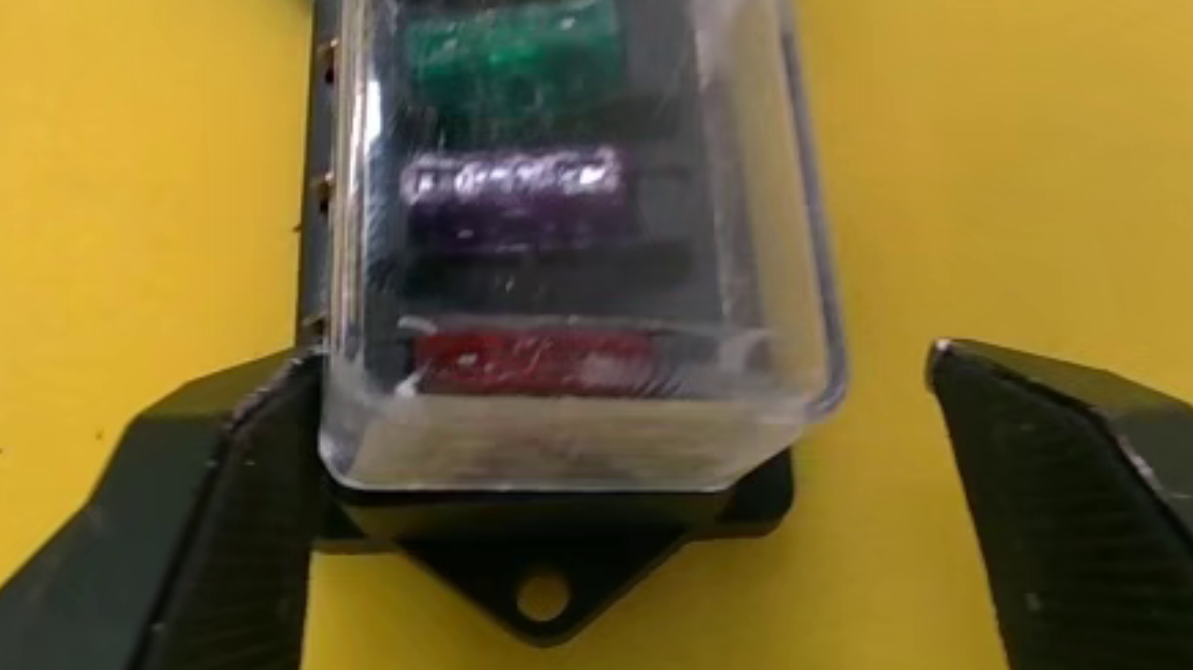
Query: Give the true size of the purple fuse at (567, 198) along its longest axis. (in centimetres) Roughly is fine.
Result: About 2 centimetres, I think.
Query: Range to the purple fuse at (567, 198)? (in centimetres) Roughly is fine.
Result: It's 9 centimetres away.
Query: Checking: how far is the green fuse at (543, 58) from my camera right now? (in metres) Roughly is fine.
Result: It's roughly 0.10 metres from the lens.
